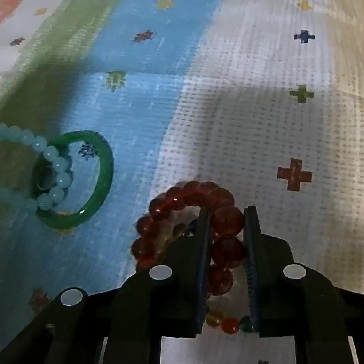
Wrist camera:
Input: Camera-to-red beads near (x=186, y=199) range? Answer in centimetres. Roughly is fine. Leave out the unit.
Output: 14
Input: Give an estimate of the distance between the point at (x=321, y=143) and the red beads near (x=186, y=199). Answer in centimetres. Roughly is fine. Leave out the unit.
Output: 9
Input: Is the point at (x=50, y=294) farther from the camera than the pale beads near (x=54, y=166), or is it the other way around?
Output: pale beads near (x=54, y=166)
